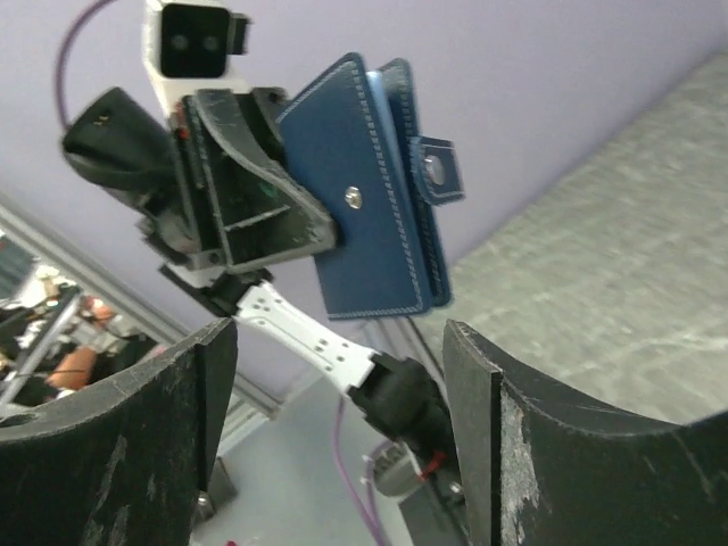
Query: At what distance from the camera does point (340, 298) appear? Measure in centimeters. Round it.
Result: 23
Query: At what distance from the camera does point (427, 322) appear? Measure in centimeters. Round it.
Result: 80
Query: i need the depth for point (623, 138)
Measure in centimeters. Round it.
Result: 80
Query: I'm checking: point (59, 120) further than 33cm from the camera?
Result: yes
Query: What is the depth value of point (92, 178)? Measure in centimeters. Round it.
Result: 33
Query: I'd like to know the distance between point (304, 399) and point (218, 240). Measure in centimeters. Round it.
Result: 64
